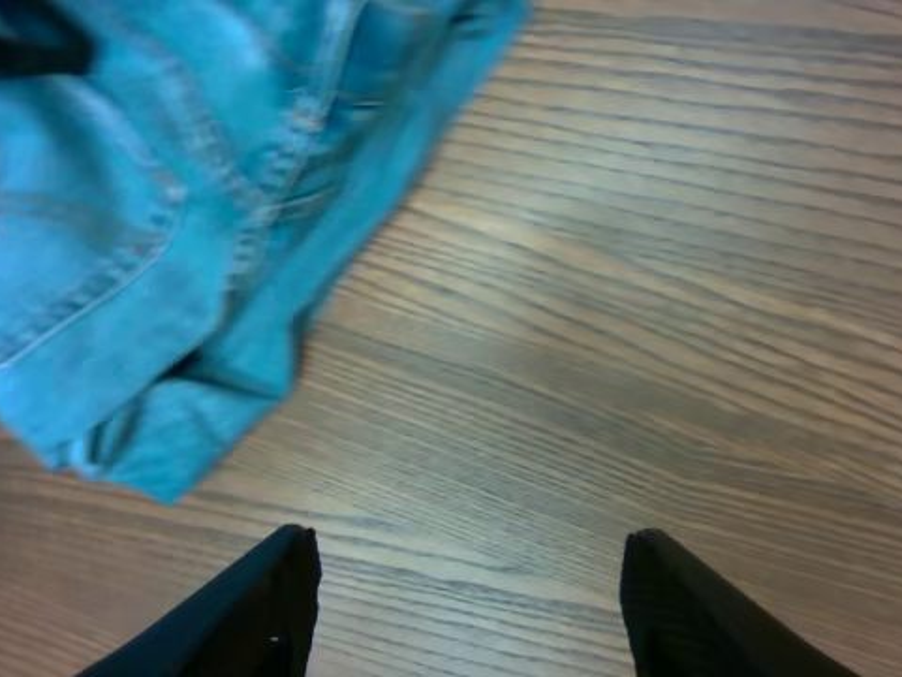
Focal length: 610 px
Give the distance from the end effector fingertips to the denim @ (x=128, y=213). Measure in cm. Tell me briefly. The straight-line distance between the gripper tips and the denim @ (x=128, y=213) is 28.6 cm.
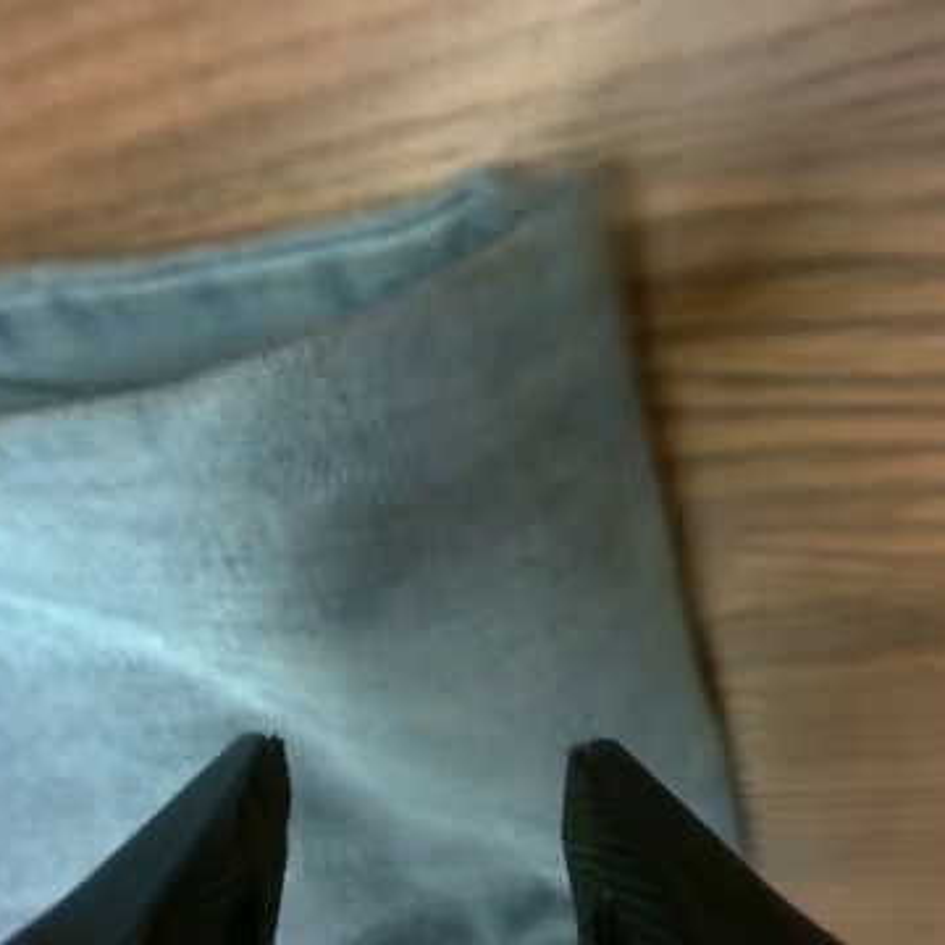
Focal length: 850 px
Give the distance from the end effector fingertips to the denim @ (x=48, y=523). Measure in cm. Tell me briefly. The straight-line distance between the gripper tips and the denim @ (x=48, y=523) is 10.4 cm.
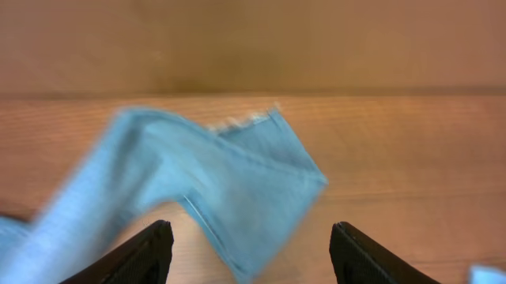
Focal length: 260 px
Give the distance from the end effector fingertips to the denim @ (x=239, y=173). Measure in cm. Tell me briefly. The straight-line distance between the gripper tips and the denim @ (x=239, y=173) is 27.1 cm.
